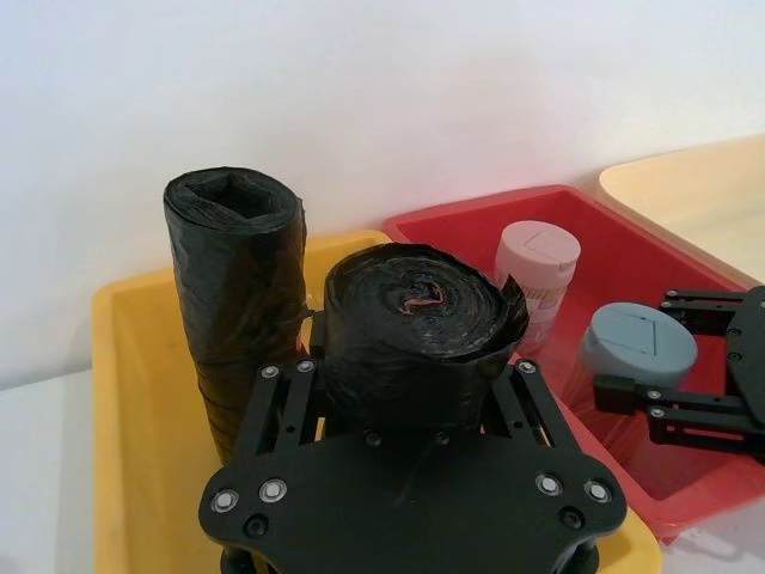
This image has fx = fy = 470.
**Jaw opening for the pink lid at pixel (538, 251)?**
Approximately 5 cm.

